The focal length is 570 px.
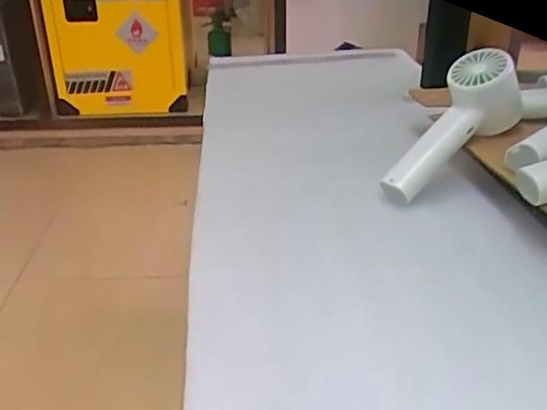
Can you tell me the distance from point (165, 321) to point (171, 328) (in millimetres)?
24

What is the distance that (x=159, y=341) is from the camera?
157.6 centimetres

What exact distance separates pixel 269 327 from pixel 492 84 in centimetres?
72.6

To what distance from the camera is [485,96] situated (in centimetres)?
52.5

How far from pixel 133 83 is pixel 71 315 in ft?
2.790

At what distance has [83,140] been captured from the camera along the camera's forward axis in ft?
6.860

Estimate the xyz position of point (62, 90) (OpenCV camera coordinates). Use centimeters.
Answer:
(-73.0, -39.7, 197.7)

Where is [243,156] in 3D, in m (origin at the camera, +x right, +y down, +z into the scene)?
(-0.054, -0.088, 1.037)

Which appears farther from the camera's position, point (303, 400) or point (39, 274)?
point (39, 274)

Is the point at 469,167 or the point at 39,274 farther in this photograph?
the point at 39,274

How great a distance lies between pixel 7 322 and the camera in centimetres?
166.3

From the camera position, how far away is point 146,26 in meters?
1.792

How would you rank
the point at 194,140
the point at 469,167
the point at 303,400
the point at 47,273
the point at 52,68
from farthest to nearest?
1. the point at 194,140
2. the point at 52,68
3. the point at 47,273
4. the point at 303,400
5. the point at 469,167

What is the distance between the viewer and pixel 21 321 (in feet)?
5.413

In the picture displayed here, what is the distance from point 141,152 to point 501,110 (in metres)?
1.813

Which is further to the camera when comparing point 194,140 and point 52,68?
point 194,140

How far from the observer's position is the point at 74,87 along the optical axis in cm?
197.3

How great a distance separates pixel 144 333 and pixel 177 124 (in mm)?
940

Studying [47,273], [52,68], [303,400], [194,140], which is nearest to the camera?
[303,400]

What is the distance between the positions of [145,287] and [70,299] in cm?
24.1

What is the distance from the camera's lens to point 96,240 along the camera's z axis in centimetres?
170.8

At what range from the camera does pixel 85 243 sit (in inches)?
67.04

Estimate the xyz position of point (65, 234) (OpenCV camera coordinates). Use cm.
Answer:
(-62.2, 8.7, 170.9)
